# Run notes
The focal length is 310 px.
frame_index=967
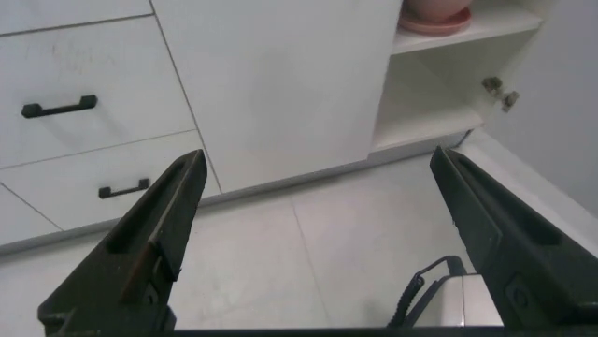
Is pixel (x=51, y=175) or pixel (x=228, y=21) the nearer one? Pixel (x=228, y=21).
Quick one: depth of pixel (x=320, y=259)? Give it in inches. Around 29.9 in.
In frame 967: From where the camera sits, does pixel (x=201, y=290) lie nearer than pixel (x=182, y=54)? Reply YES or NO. NO.
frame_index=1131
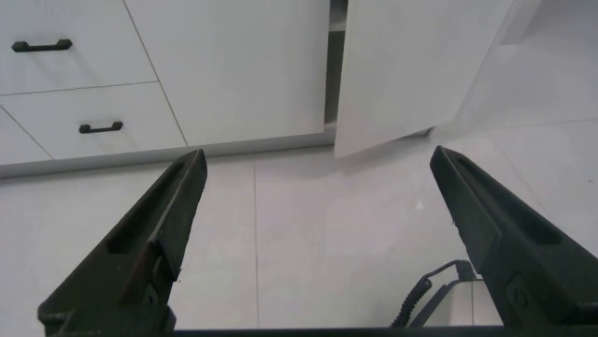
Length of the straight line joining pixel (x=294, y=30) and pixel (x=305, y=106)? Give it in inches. Around 8.0 in.
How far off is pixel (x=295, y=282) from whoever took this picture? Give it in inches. Around 28.8 in.
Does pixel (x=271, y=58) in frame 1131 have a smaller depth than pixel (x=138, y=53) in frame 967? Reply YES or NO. NO.
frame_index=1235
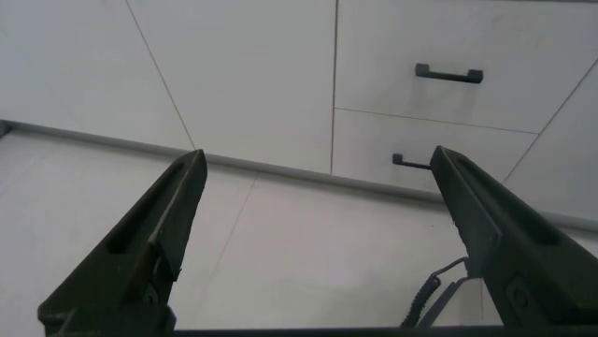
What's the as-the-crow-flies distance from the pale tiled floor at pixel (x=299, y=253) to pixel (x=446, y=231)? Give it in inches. Around 15.3 in.
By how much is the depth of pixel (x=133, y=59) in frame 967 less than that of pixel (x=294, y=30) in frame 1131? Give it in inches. 7.2 in.
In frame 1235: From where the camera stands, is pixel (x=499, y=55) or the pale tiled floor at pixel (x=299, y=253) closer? Pixel (x=499, y=55).
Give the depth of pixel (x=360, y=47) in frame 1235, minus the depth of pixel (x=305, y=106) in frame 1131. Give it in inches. -11.3 in.
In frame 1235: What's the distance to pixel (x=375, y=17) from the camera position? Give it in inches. Around 18.4 in.
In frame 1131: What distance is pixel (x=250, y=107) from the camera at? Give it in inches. Around 30.5 in.
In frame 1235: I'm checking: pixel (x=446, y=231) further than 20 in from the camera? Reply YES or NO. YES.
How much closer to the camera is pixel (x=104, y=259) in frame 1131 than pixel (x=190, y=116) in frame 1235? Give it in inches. 26.5 in.
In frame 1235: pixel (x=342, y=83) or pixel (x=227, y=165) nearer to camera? Pixel (x=342, y=83).
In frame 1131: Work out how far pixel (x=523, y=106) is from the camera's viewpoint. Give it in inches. Around 45.1 in.
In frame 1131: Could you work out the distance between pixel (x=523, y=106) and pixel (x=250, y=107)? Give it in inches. Around 41.5 in.
